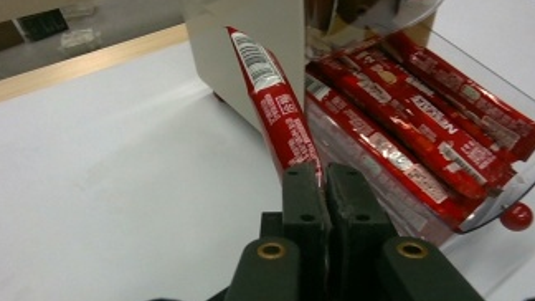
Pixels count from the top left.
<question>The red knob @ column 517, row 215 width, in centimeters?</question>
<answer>Approx. 1.6 cm</answer>
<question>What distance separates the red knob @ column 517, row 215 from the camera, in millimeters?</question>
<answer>Approx. 203 mm</answer>
